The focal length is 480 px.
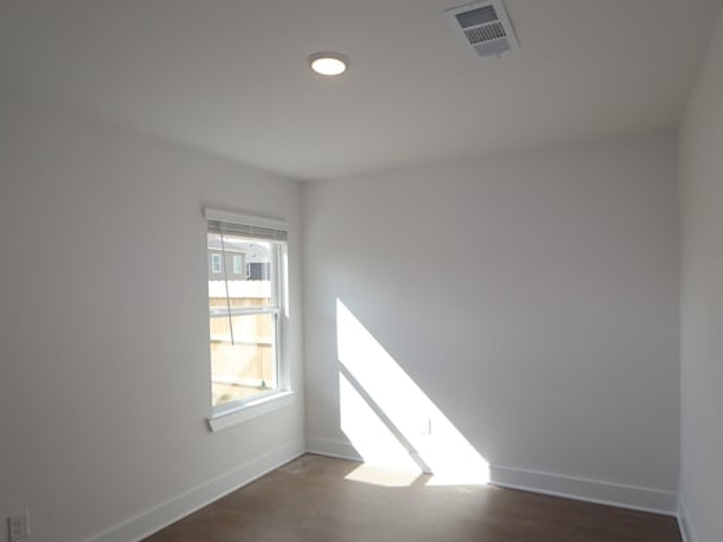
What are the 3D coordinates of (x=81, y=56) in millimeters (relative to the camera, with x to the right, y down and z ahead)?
(-1111, -854, 2016)

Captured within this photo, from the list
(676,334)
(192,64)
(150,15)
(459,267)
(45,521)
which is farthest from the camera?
(459,267)

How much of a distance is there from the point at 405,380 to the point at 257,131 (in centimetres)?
216

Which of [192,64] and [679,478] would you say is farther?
[679,478]

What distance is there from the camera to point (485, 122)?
9.18 feet

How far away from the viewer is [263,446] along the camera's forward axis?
3877 millimetres

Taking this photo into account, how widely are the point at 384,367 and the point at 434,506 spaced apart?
1.15m

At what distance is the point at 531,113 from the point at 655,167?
1.00 m

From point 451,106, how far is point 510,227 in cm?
121

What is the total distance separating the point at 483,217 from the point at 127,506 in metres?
2.94

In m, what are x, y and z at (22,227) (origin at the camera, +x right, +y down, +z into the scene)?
(-1.63, -0.21, 2.44)

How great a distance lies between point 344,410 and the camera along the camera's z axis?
4167 mm

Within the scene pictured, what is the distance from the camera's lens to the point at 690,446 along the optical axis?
8.24 ft

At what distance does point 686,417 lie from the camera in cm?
266

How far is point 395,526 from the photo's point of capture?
293 centimetres

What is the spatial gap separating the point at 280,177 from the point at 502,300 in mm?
2079

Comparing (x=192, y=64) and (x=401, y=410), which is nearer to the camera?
(x=192, y=64)

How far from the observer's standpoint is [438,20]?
171cm

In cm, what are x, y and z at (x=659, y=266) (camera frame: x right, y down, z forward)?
(188, -3, 296)

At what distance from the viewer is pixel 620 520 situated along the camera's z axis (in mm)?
2877

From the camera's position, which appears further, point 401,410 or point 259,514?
point 401,410

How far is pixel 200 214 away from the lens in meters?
3.37

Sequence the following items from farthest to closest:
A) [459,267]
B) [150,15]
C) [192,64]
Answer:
[459,267] → [192,64] → [150,15]
